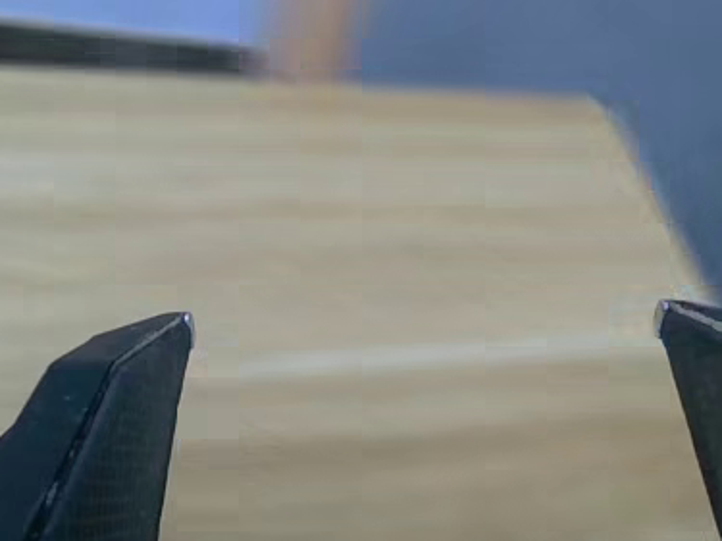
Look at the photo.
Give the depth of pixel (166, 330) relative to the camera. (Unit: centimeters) 9.1 cm
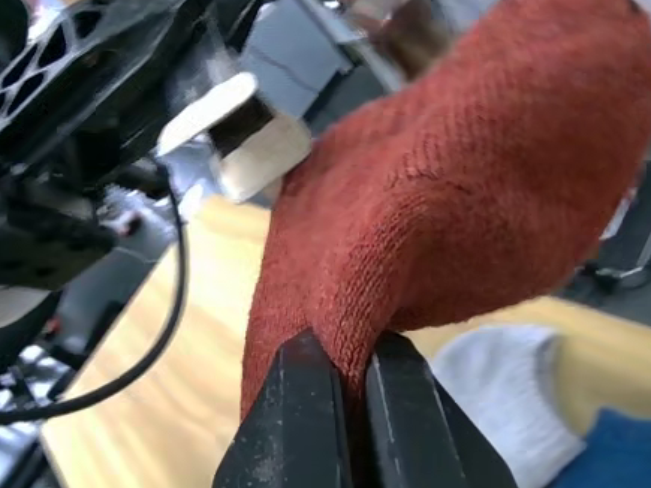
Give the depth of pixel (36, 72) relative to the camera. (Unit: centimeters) 12.8 cm
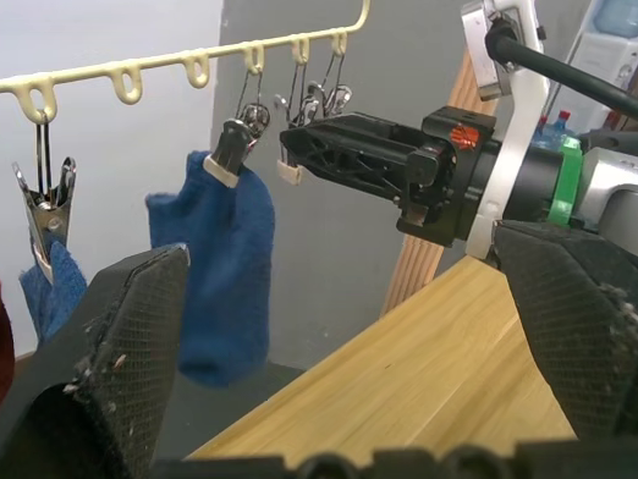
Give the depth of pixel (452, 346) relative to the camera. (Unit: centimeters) 48.4 cm
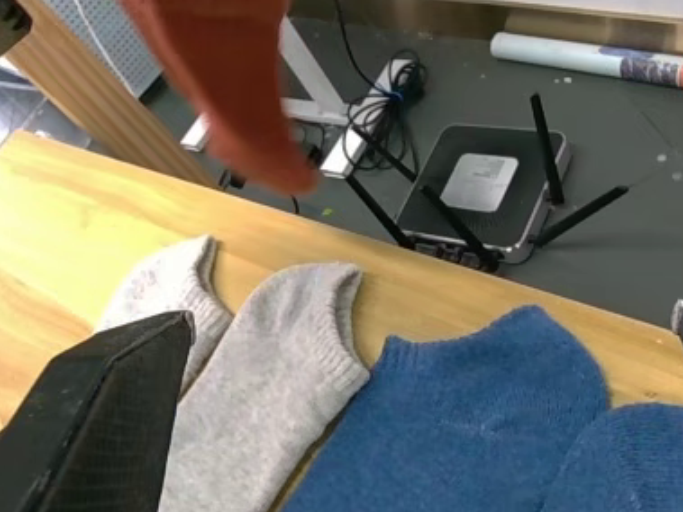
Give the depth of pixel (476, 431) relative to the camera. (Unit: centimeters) 27.5 cm
